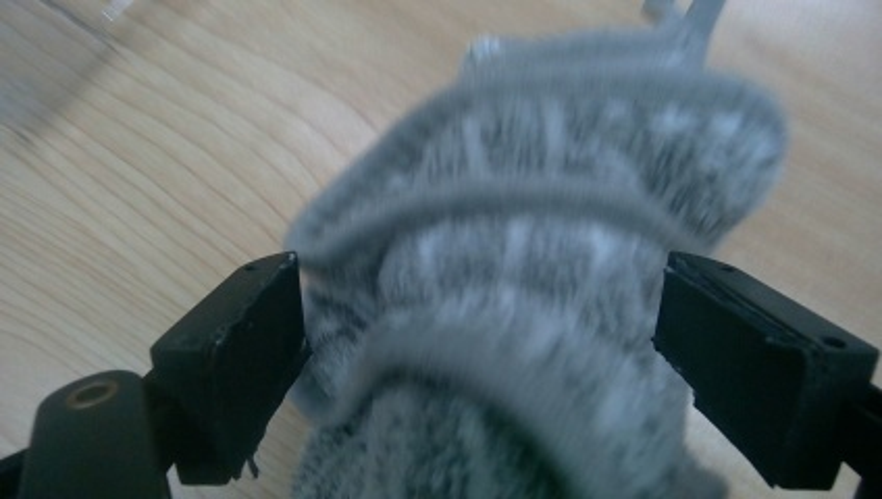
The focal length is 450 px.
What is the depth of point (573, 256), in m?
0.115
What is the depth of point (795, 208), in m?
0.140
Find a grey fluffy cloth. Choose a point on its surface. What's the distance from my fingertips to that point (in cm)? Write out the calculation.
Where the fingertips would meet: pixel (476, 275), depth ≈ 11.2 cm
Grey fluffy cloth: pixel (577, 202), depth ≈ 12.4 cm
Forward = object depth - fingertip depth = 12.4 - 11.2 = 1.2 cm
Right of the fingertips ≈ 2.9 cm
Down from the fingertips ≈ -1.9 cm
Distance = √(forward² + right² + down²) = √(1.2² + 2.9² + (-1.9)²) = 3.7 cm
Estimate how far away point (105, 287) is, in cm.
14.3
